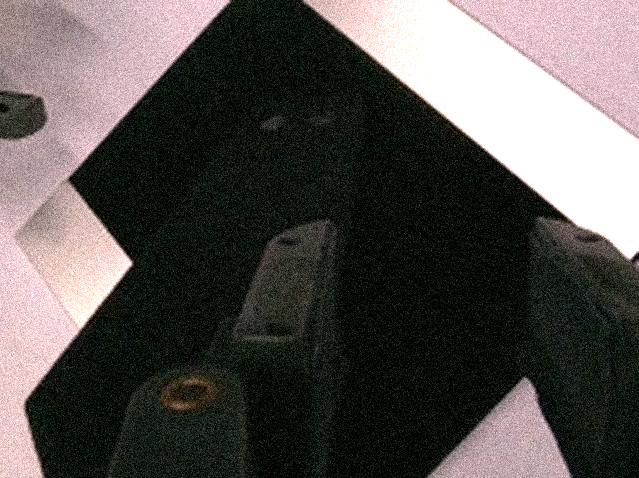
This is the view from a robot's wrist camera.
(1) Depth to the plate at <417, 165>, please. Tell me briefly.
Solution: Approximately 0.201 metres.
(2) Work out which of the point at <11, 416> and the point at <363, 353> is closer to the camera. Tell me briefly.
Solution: The closer one is the point at <363, 353>.
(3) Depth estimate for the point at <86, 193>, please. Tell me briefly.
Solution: I'd say 0.245 metres.
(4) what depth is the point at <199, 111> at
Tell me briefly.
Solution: It's about 0.235 metres away.
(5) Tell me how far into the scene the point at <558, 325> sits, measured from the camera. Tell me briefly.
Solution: It's about 0.087 metres away.
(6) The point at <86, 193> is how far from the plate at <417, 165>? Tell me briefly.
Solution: About 0.118 metres.
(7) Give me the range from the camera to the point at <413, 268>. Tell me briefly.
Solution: The camera is 0.194 metres from the point at <413, 268>.
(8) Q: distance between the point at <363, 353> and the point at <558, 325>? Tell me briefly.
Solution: The distance is about 0.111 metres.
